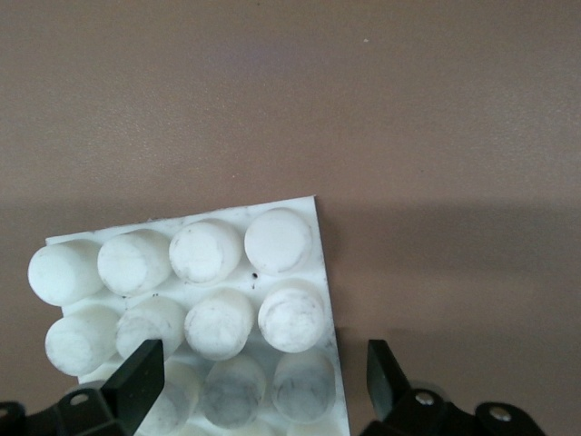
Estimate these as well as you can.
The camera sees point <556, 363> at a depth of 155 millimeters.
In camera coordinates, point <516, 398> has a depth of 159 millimeters.
Looking through the camera, point <322, 181> is about 155 millimeters away.
The range from the camera to point <172, 374> is 158 millimeters.
In camera coordinates, point <340, 237> has a depth of 157 millimeters.
The scene depth at point <337, 322> is 162 millimeters.
